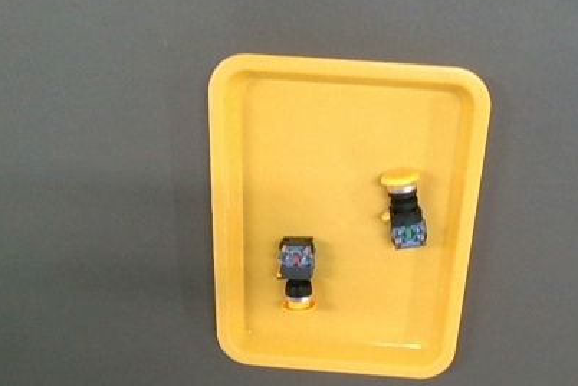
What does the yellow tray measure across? 26.7 cm.
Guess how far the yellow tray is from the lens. 55.1 cm.
